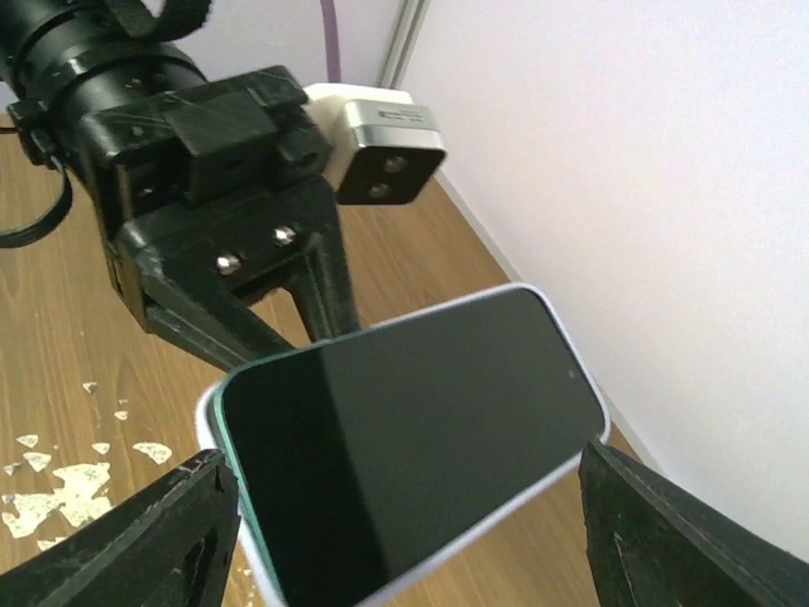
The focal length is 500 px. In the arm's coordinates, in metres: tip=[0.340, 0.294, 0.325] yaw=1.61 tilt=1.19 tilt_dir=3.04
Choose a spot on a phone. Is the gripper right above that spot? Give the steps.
Phone: at (381, 445)
Spot straight below the gripper: (347, 540)
Offset right in the picture ≈ 0.007 m
Offset up in the picture ≈ 0.027 m
Picture right, in the arm's axes = (cos(yaw), sin(yaw)) = (cos(1.61), sin(1.61)) = (-0.039, 0.999)
Picture up, in the arm's axes = (-sin(yaw), cos(yaw)) = (-0.999, -0.039)
Move = offset right × picture right + offset up × picture up = 0.007 × (-0.039, 0.999) + 0.027 × (-0.999, -0.039) = (-0.027, 0.006) m
New position = tip + move = (0.340, 0.294) + (-0.027, 0.006) = (0.313, 0.300) m
Distance to move = √((-0.027)² + 0.006²) = 0.028 m
Lined up (within 0.02 m)? 0.028 ≥ 0.02, so no
